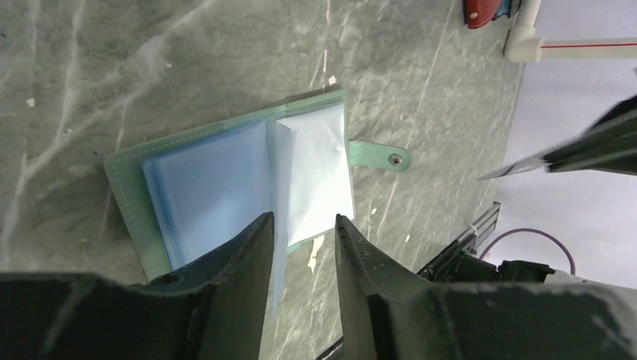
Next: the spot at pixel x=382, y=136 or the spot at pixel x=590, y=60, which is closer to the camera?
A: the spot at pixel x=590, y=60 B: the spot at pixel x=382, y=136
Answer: B
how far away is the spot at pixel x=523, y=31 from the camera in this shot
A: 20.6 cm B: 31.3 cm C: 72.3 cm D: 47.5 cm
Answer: D
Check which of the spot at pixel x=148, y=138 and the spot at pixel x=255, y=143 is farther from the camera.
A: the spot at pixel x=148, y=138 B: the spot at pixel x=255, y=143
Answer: B
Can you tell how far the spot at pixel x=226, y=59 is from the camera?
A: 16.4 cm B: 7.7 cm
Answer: A
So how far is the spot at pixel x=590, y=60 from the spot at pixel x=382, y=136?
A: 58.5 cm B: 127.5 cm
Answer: A
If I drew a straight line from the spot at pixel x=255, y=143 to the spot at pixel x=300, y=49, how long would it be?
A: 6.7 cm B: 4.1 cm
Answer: A
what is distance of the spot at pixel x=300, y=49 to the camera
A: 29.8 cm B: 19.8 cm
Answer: B
